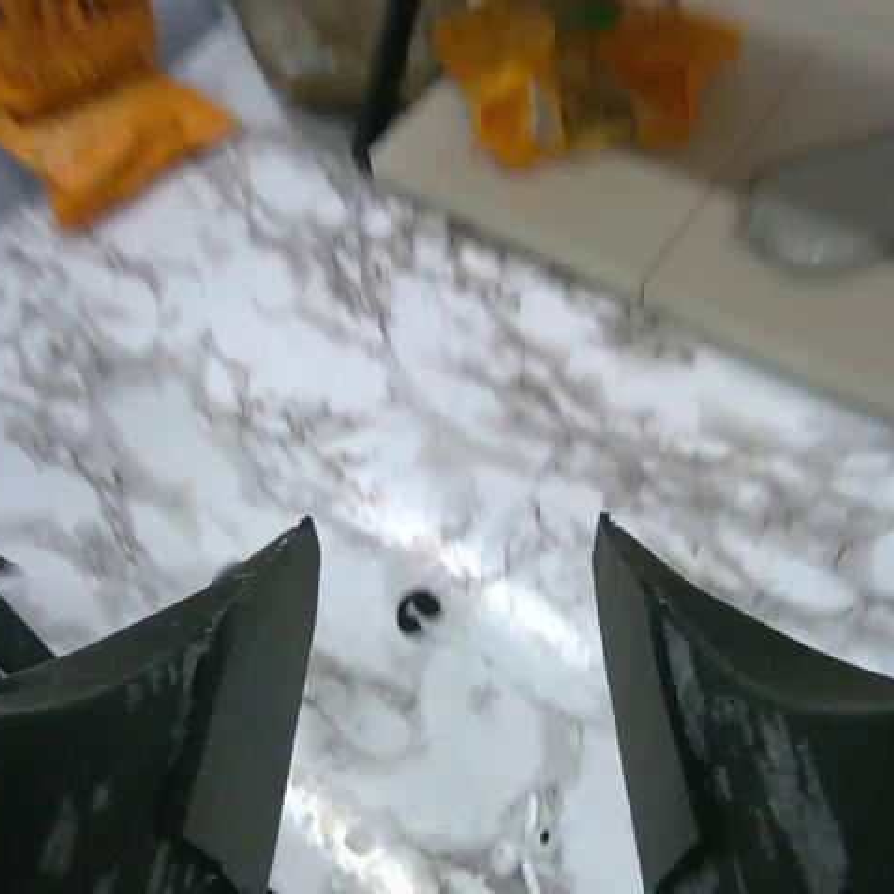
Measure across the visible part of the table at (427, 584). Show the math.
True size ≈ 37.4 cm
Edge pixels: (278, 851), (590, 294)
Size in the image = √((590 − 278)² + (851 − 294)²) = 638 px
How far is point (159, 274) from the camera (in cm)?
55.1
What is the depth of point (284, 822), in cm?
37.9
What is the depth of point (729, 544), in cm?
40.4
